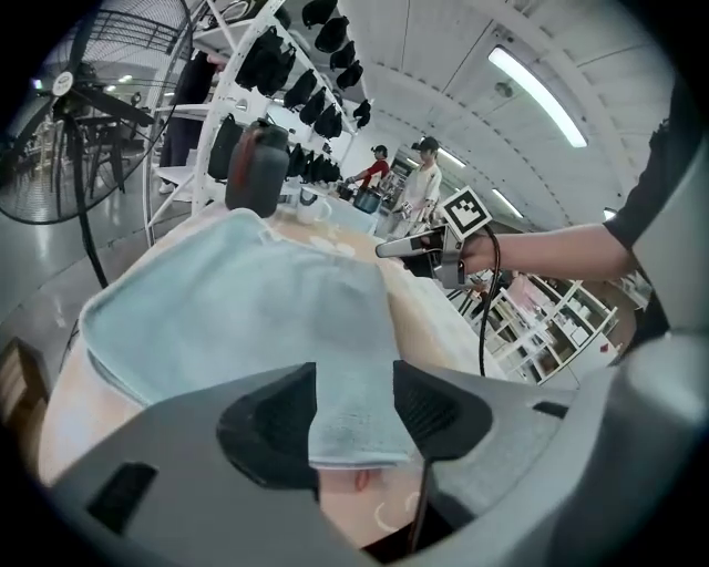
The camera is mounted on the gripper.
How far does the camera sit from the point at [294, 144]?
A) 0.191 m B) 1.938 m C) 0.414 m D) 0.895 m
D)
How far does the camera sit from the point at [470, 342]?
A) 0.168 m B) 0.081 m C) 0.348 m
C)
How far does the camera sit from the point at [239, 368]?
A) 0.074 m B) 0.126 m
B)
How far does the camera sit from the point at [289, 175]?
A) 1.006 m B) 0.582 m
A)
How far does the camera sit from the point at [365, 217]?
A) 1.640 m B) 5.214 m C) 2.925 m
A)
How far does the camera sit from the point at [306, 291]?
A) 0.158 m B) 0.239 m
B)
